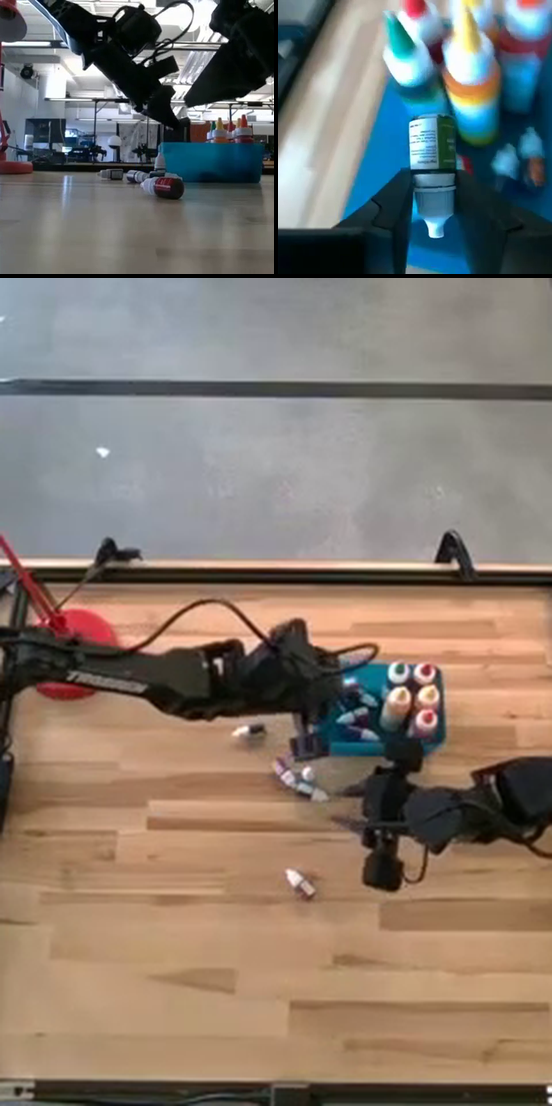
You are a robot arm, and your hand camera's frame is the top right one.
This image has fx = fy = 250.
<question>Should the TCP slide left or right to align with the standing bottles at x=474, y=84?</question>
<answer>right</answer>
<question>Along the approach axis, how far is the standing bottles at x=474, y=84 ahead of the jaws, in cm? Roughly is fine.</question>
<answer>5 centimeters</answer>
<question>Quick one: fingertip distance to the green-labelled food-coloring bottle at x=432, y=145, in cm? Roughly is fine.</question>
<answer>2 centimeters</answer>
